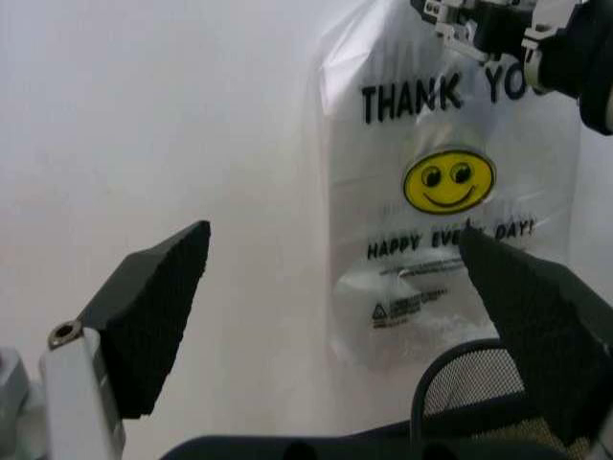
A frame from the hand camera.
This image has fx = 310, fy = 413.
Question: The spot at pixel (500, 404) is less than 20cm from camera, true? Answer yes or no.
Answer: no

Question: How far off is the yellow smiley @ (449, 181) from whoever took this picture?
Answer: 38cm

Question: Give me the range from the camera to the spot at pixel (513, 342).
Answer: 9cm

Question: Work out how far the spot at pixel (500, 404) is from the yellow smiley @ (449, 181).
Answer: 35cm

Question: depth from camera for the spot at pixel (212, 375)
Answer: 43cm

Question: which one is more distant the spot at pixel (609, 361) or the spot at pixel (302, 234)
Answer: the spot at pixel (302, 234)

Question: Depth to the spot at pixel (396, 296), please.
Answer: 40cm

